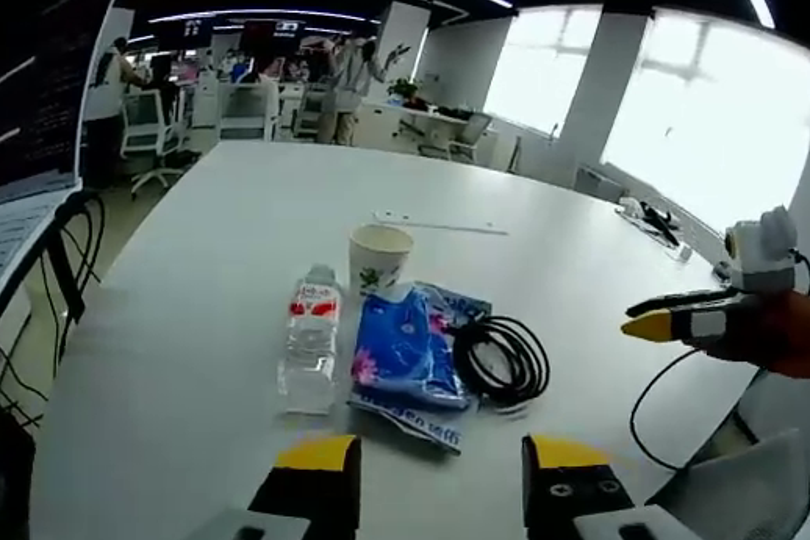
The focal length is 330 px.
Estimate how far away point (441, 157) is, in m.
3.15
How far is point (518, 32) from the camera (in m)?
3.51
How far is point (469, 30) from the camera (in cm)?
446.5
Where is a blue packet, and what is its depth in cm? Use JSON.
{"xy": [402, 360], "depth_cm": 28.7}
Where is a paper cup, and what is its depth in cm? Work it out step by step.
Pixel: (380, 266)
Endpoints: (349, 259), (404, 259)
Apparent size = 404 − 349 = 55 px
True size ≈ 6.1 cm
Depth = focal length × true size ÷ apparent size = 330 × 6.1 ÷ 55 = 36.6 cm
